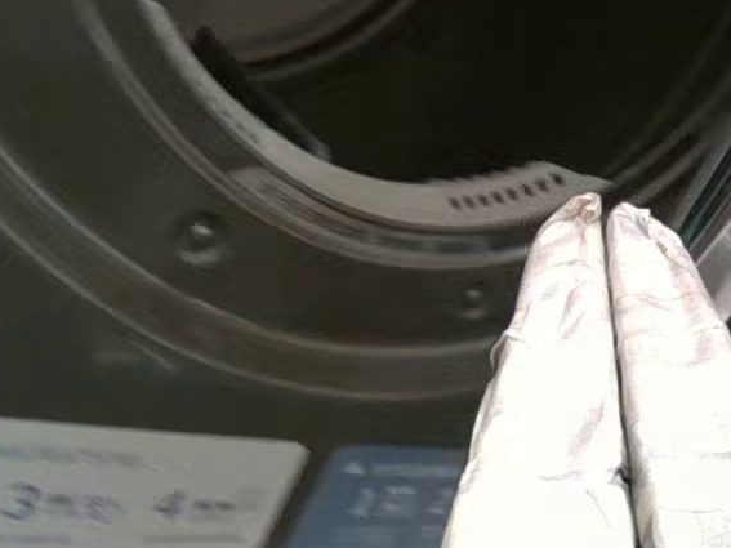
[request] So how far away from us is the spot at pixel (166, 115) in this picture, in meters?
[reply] ~0.349 m
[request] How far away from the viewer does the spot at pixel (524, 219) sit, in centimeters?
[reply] ~45.4 cm
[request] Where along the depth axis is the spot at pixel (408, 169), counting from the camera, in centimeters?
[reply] ~42.6 cm
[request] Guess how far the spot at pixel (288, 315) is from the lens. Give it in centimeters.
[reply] ~40.3 cm
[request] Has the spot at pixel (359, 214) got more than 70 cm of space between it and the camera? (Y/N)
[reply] N
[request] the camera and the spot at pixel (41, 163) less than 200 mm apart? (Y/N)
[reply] N
